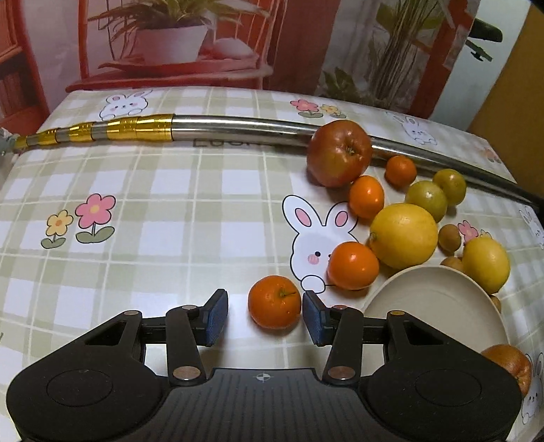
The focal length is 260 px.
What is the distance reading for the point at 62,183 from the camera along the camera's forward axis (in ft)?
0.672

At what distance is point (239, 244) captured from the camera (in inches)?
7.96

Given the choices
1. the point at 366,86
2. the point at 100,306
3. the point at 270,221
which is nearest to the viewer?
the point at 100,306

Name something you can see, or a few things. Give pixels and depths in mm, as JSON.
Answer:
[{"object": "long steel pole", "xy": [241, 126], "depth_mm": 256}, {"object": "cream plate", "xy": [441, 305], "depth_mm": 187}, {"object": "red apple", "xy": [339, 152], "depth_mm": 213}, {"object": "table", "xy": [157, 221], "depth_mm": 201}, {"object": "orange", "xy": [353, 266], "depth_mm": 174}, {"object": "small mandarin", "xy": [274, 301], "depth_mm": 152}]

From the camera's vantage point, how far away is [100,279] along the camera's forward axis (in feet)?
0.534

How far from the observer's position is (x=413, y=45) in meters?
0.463

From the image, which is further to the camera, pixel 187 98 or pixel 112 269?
pixel 187 98

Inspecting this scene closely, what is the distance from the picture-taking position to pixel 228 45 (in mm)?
443

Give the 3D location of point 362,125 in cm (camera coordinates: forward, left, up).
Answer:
(35.1, -13.2, 14.0)

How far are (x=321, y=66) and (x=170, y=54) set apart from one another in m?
0.332

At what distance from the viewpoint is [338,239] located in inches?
8.71

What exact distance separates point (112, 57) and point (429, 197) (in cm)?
59.9

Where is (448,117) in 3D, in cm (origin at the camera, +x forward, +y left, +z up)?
(88.8, -77.4, 46.0)

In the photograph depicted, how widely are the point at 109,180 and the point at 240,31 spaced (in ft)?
1.349

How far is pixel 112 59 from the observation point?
39.1cm

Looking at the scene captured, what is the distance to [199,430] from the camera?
38mm

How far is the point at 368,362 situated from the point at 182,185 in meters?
0.210
